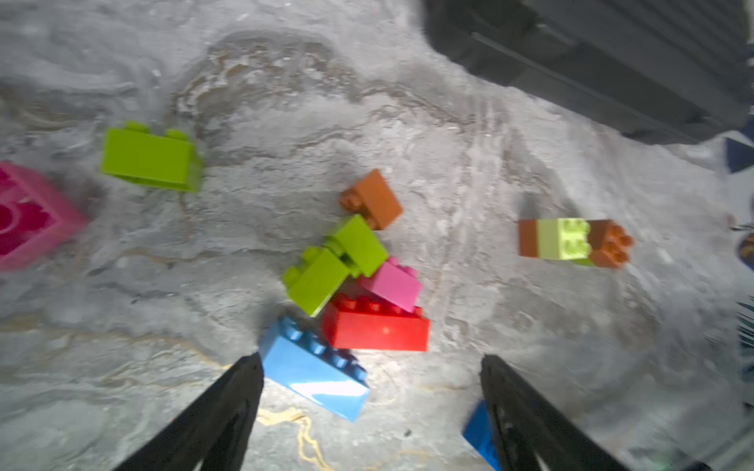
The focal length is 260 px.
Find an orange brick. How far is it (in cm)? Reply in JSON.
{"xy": [373, 199], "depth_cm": 16.4}
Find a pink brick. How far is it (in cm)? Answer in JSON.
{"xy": [394, 285], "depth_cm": 16.9}
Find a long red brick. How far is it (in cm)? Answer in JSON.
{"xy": [377, 330], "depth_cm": 16.2}
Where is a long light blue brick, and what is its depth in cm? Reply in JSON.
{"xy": [314, 366], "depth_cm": 14.7}
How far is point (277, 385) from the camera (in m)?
0.168
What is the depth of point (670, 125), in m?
0.275
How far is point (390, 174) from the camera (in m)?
0.205
